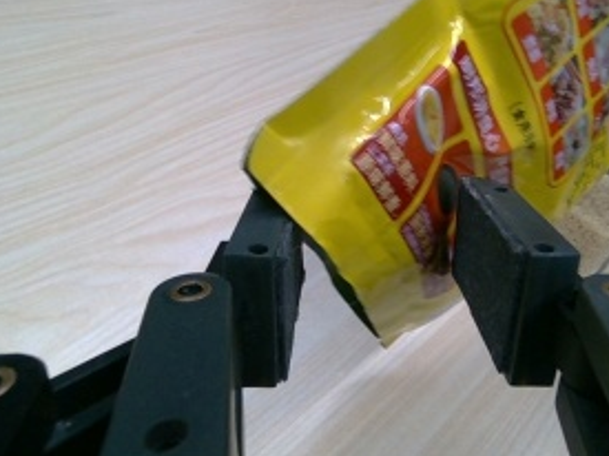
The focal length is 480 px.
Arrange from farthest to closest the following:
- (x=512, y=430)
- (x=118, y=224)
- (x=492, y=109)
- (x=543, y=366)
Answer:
(x=118, y=224), (x=512, y=430), (x=492, y=109), (x=543, y=366)

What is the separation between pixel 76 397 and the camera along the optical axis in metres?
0.07

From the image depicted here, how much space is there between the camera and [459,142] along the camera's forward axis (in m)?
0.10

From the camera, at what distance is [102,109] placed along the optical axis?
29.8cm

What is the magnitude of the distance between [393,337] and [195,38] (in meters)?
0.33

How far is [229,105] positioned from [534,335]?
0.899 ft

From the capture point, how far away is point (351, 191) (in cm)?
9.5

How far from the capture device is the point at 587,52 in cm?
11.8

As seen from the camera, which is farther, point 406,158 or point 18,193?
point 18,193

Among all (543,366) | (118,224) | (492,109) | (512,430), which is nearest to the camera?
(543,366)

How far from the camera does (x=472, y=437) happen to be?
0.18 metres

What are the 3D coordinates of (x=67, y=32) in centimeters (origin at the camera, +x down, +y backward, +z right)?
(-14.2, -35.9, -17.0)

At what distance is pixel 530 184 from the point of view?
0.12 m

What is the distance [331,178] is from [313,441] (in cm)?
11.8

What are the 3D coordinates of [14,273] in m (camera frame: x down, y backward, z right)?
(0.019, -0.210, -0.119)

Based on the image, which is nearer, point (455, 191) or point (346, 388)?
point (455, 191)

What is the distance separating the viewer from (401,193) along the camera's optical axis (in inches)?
3.89

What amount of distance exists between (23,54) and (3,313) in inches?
8.26

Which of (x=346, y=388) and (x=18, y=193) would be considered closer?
(x=346, y=388)

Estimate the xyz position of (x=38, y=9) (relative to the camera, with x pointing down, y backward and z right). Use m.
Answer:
(-0.165, -0.378, -0.200)

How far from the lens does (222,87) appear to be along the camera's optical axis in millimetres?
334

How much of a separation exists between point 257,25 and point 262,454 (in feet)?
1.15

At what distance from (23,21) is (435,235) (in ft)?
1.24
